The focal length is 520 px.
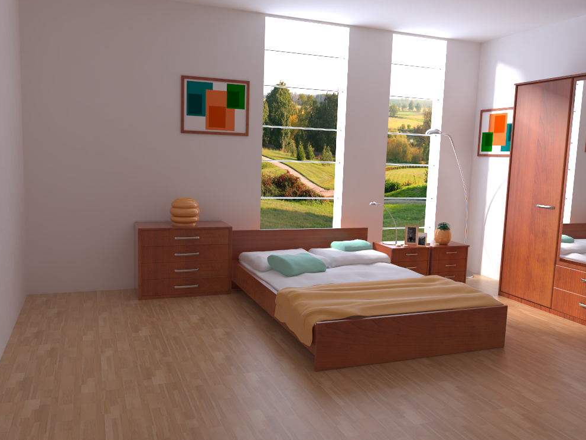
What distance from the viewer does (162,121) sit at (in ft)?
15.6

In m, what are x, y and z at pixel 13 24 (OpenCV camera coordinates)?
(-2.08, -1.45, 3.90)

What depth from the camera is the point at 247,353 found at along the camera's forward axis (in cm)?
336

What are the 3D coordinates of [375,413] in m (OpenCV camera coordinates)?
(0.41, 0.97, 2.62)

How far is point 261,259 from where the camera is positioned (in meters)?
4.42

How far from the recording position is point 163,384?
2.86m

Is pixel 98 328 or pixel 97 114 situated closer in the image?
pixel 98 328

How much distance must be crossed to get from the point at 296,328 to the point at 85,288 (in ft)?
7.58

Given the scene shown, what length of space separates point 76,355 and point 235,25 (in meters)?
3.22

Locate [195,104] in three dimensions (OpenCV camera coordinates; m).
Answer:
(-0.90, -1.06, 4.83)

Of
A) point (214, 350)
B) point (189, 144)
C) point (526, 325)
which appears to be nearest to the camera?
point (214, 350)

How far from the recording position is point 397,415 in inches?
103

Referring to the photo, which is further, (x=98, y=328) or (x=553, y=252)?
(x=553, y=252)

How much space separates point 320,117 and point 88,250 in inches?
157

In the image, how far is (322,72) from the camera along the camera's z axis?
24.3 ft

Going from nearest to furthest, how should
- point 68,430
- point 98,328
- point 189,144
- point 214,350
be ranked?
1. point 68,430
2. point 214,350
3. point 98,328
4. point 189,144

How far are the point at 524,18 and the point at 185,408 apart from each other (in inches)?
176

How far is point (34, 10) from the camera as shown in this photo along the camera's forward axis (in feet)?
14.0

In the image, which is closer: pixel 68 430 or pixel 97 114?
pixel 68 430

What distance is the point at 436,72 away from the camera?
19.4 ft

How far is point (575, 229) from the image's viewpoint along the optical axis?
4.24 metres

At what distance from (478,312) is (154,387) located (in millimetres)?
2118

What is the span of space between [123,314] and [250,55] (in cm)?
262
